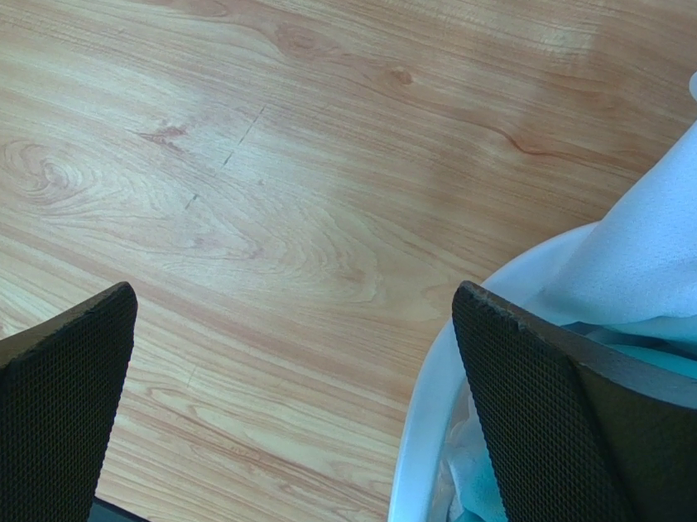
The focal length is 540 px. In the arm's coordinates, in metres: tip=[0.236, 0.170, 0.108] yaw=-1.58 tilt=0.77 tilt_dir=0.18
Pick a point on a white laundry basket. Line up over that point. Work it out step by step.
White laundry basket: at (418, 454)
Where the gripper would land: (339, 239)
Offset right in the picture: about 0.034 m
Offset up in the picture: about -0.054 m
Picture right, in the arm's axes = (cos(yaw), sin(yaw)) = (cos(-1.58), sin(-1.58)) = (-0.009, -1.000)
Picture up, in the arm's axes = (-sin(yaw), cos(yaw)) = (1.000, -0.009)
Move = offset right * picture right + offset up * picture up = 0.034 * (-0.009, -1.000) + (-0.054) * (1.000, -0.009) = (-0.054, -0.034) m
Target = tip + move = (0.236, 0.170) + (-0.054, -0.034) = (0.182, 0.136) m
Distance to move = sqrt((-0.054)^2 + (-0.034)^2) = 0.064 m
Lined up before the move (within 0.02 m)? 0.064 >= 0.02, so no
